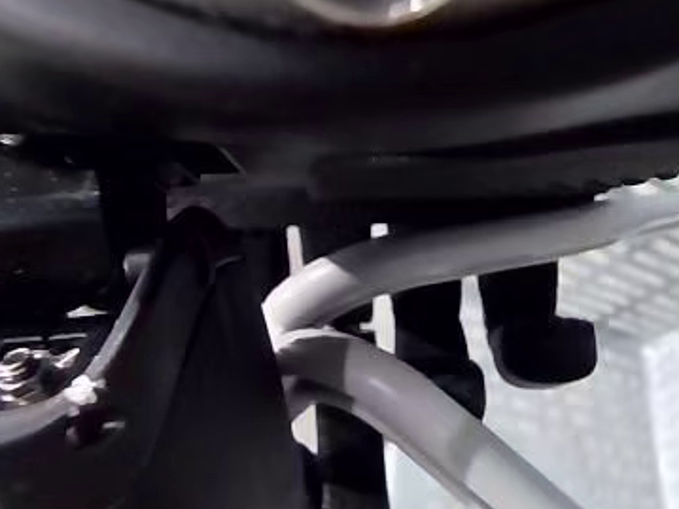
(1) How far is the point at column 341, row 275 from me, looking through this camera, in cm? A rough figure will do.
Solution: Close to 10 cm.
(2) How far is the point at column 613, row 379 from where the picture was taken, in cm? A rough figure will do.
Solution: Roughly 39 cm.
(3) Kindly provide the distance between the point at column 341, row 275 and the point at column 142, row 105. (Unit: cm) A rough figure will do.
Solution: I get 5 cm.
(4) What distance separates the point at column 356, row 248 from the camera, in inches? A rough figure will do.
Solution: About 4 in from the camera.
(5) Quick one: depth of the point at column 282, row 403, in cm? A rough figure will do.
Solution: Depth: 8 cm.
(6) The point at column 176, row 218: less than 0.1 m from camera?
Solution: yes
